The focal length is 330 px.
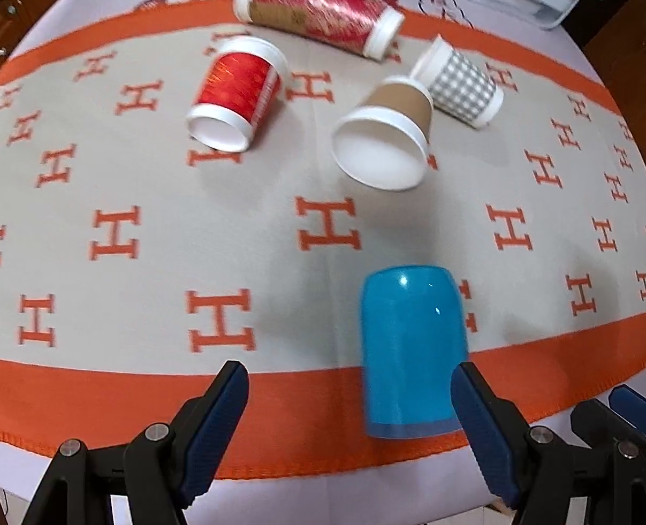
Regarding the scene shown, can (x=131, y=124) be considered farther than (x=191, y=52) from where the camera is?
No

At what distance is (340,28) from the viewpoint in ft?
0.910

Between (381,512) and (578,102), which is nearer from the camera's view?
(381,512)

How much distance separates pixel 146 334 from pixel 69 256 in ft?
0.348

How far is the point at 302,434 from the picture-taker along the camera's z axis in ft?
0.693

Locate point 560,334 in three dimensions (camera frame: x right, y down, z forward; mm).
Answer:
(235, 69, 260)

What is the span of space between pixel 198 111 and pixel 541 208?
34.4 centimetres

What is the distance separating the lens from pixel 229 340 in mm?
224

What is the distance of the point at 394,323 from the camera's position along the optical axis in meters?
0.191

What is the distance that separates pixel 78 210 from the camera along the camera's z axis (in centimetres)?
23.4

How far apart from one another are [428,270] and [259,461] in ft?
0.582

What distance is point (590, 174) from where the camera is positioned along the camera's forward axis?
0.335 meters

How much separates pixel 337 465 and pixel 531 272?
9.72 inches

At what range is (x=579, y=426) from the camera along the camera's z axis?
107 millimetres

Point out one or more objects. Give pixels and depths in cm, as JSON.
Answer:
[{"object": "glossy blue cup", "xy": [412, 351], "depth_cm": 18.2}, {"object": "long red patterned tube", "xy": [318, 9], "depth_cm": 26.6}]

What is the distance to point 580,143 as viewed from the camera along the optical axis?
1.149 ft

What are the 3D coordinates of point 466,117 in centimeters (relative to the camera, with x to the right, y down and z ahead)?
(14.4, -15.1, 29.0)

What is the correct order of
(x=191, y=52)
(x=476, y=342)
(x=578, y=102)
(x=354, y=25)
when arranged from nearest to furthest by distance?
(x=476, y=342), (x=354, y=25), (x=191, y=52), (x=578, y=102)
